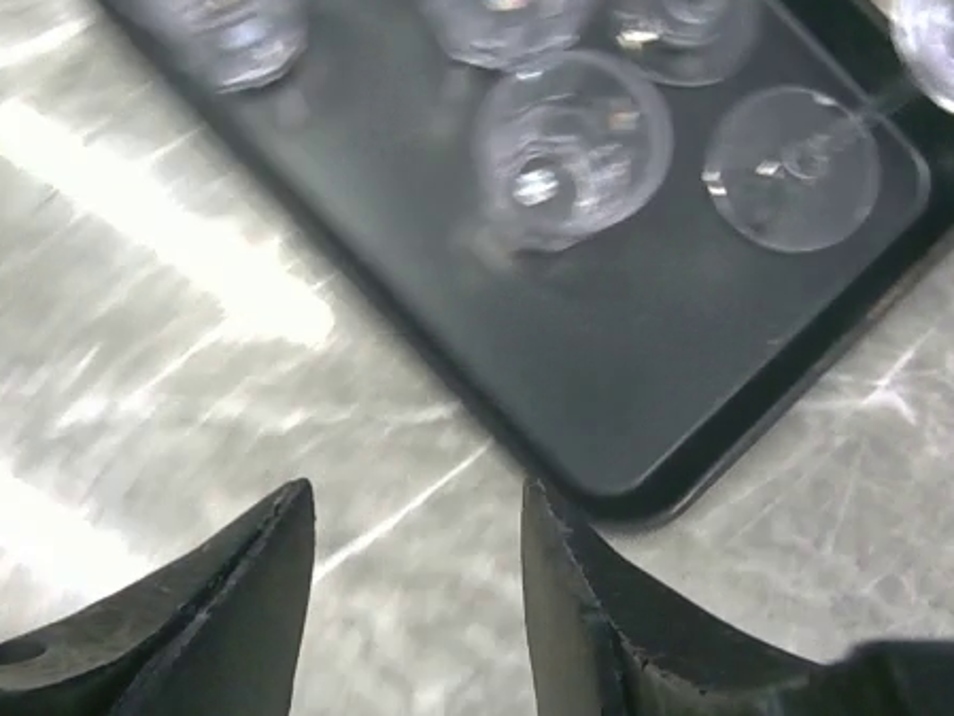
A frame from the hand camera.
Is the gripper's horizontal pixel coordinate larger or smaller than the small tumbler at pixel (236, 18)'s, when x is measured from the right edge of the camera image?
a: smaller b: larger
a
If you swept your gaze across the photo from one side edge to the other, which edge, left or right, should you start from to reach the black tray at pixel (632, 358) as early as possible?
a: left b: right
b
